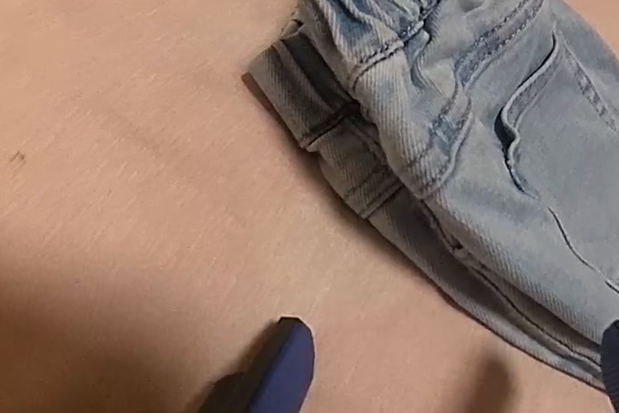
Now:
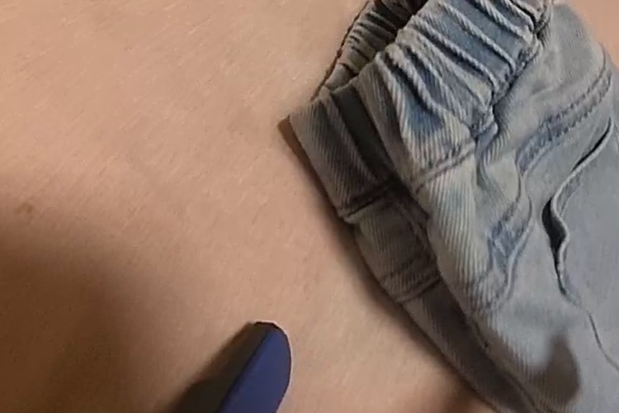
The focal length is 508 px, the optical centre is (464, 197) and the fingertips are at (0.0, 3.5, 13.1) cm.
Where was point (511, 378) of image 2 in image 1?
[480, 273]
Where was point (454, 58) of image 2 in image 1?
out of view
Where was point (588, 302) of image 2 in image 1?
[558, 212]
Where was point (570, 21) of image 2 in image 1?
out of view
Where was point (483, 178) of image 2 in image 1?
[418, 78]
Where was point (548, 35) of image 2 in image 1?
out of view
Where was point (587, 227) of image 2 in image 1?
[546, 143]
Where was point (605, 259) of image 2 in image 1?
[571, 177]
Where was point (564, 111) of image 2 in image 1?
[498, 25]
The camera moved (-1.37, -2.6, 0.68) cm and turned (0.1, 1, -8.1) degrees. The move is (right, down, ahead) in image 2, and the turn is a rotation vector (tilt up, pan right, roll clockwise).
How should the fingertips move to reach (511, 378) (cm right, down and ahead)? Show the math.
In image 1: (480, 273)
Lens distortion: too large to triangulate
Depth by eye ≈ 13.5 cm
Right of the camera ≈ 1.3 cm
Down from the camera ≈ 5.0 cm
Offset = (right, down, depth) - fingertips = (1.3, 5.0, 13.5) - (0.0, 3.5, 13.1) = (1.3, 1.5, 0.4) cm
Between the fingers? maybe
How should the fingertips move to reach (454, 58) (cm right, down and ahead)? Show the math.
In image 1: out of view, so can't triangulate
Depth by eye ≈ 12.0 cm
Right of the camera = (x - centre x) · depth / focal length = (454 - 464) · 12.0 / 508 = -0.2 cm
Down from the camera = (y - centre y) · depth / focal length = (58 - 197) · 12.0 / 508 = -3.3 cm
Offset = (right, down, depth) - fingertips = (-0.2, -3.3, 12.0) - (0.0, 3.5, 13.1) = (-0.2, -6.8, -1.1) cm
Between the fingers? no
